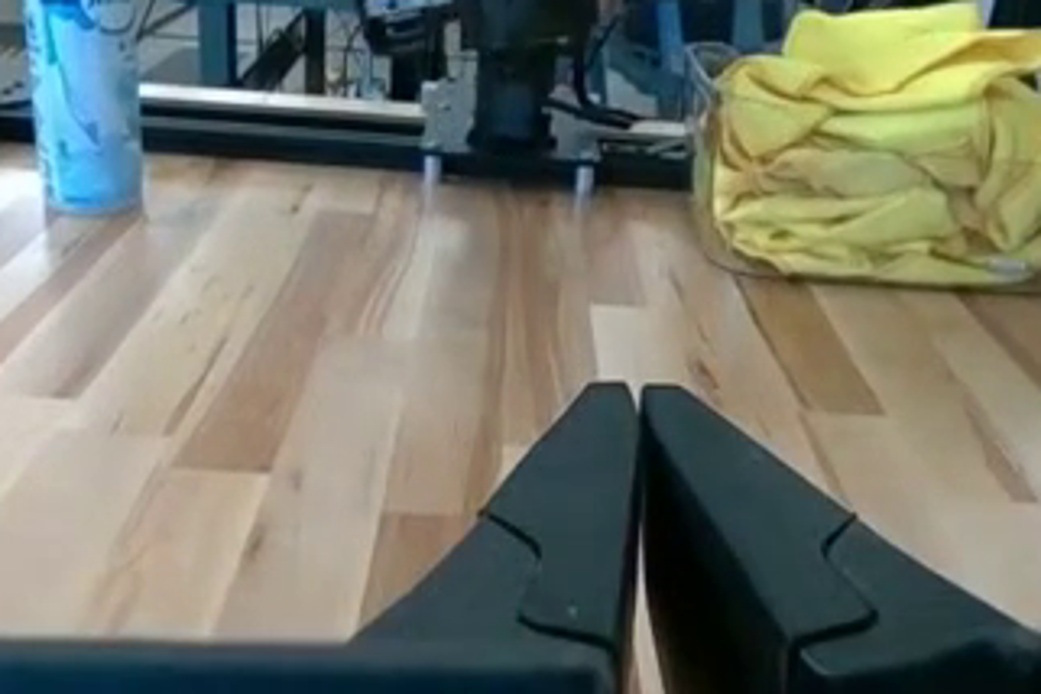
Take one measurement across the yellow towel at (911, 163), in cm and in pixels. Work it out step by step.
True size ≈ 15.9 cm
Opposite edges: (911, 11), (911, 280)
Size in pixels = 280 - 11 = 269 px
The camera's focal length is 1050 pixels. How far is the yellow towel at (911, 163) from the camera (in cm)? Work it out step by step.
Depth = focal length * true size / size in pixels = 1050 * 15.9 / 269 = 62.1 cm
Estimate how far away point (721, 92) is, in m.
0.618
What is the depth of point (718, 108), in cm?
62.8
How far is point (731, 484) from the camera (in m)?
0.081
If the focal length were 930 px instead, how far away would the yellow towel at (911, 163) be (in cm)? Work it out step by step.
Depth = focal length * true size / size in pixels = 930 * 15.9 / 269 = 55.0 cm
